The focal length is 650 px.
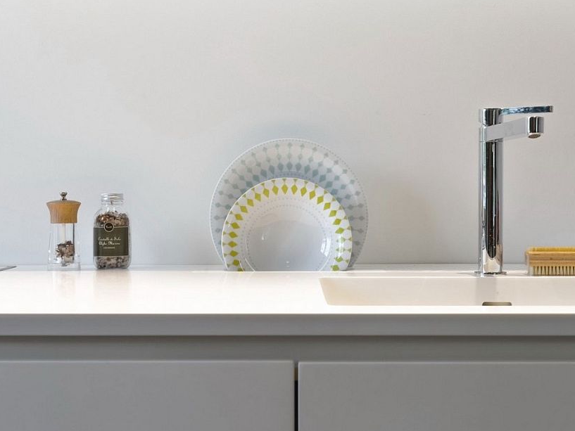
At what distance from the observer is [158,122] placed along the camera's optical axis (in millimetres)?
1295

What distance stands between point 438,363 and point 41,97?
975mm

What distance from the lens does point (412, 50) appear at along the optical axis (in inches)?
50.5

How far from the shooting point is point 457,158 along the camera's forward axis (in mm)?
1293

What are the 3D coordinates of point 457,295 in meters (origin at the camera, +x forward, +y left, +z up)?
(1.06, -0.28, -0.13)

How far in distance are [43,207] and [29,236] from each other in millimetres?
66

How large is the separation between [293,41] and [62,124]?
483 millimetres

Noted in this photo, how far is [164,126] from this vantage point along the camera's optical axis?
4.25 ft

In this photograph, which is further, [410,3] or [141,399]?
[410,3]

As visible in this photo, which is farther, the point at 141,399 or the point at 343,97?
the point at 343,97

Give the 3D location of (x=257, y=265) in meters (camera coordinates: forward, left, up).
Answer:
(1.19, 0.05, -0.09)

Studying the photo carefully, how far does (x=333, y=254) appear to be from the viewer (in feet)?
3.83

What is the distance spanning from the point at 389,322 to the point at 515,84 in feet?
2.60

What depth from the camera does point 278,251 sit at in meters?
1.19

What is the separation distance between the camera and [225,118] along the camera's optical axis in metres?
1.29

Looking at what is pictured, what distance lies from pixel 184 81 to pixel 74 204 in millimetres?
322

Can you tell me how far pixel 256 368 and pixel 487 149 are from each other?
654 millimetres

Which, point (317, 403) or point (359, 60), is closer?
point (317, 403)

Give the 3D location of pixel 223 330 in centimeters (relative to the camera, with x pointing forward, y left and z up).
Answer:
(68, 7, -12)

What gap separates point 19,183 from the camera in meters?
1.30

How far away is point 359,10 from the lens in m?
1.28
